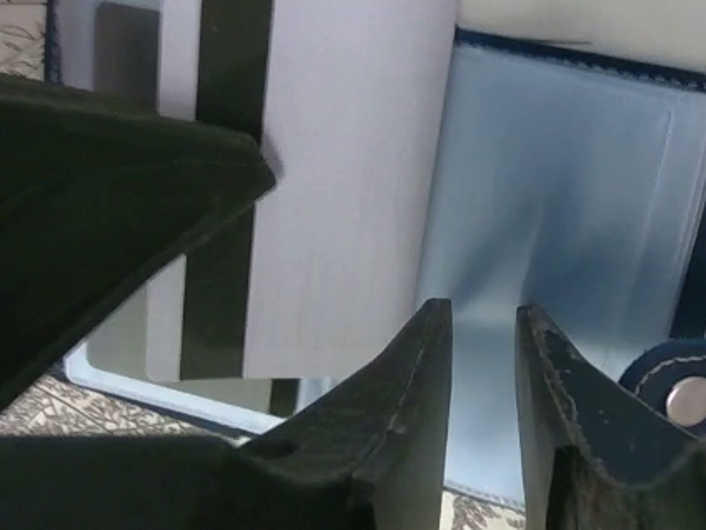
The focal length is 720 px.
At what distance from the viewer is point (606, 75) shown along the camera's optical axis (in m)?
0.132

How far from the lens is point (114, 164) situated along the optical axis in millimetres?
128

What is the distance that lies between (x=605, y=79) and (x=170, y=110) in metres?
0.081

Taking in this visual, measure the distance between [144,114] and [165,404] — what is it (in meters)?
0.090

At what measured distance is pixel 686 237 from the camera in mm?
131

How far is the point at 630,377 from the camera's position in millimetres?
113

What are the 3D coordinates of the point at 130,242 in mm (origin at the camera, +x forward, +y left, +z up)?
(133, 38, 4)

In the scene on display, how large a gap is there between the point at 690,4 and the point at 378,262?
0.081 metres

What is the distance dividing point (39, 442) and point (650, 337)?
12.6 cm

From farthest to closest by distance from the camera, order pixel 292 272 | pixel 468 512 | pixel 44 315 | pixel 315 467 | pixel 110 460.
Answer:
pixel 468 512 → pixel 292 272 → pixel 44 315 → pixel 315 467 → pixel 110 460

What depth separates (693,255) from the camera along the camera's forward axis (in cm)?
13.1

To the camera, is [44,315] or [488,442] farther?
[488,442]

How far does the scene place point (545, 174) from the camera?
140 millimetres

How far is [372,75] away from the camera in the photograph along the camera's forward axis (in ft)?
0.462

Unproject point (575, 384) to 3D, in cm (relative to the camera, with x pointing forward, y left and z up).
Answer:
(9.4, -3.0, -1.6)

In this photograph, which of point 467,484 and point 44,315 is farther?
point 467,484

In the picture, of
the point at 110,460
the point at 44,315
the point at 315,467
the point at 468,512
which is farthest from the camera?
the point at 468,512

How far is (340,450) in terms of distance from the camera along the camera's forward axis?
7.6cm

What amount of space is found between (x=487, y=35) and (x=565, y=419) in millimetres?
88

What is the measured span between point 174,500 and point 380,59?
0.387 ft

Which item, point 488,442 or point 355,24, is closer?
point 355,24

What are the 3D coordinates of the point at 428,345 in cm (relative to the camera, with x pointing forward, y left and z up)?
(11.4, -1.2, -1.3)

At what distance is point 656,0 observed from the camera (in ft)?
0.419
